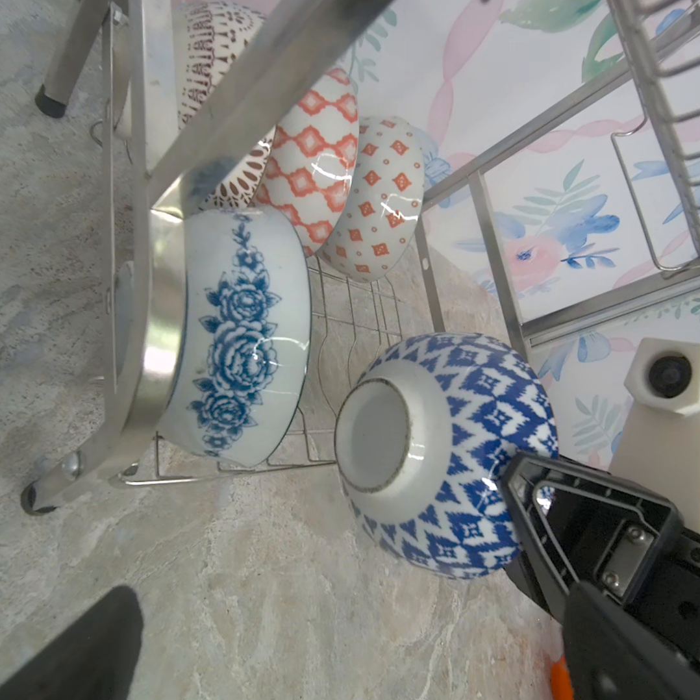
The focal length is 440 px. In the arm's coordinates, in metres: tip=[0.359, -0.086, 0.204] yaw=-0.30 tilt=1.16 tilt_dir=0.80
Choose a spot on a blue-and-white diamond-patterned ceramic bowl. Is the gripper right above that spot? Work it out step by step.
Blue-and-white diamond-patterned ceramic bowl: pixel (447, 405)
Spot straight below the gripper: (61, 612)
Error right in the picture ≈ 0.072 m
Error up in the picture ≈ 0.069 m
Picture right, in the arm's axes = (cos(yaw), sin(yaw)) = (cos(-0.30), sin(-0.30)) = (0.955, -0.296)
Picture up, in the arm's axes = (-sin(yaw), cos(yaw)) = (0.296, 0.955)
Move = error right × picture right + error up × picture up = 0.072 × (0.955, -0.296) + 0.069 × (0.296, 0.955) = (0.089, 0.045) m
New position = tip + move = (0.359, -0.086) + (0.089, 0.045) = (0.448, -0.041) m
Length of the move = √(0.089² + 0.045²) = 0.100 m
Lined up (within 0.02 m)? 0.100 ≥ 0.02, so no
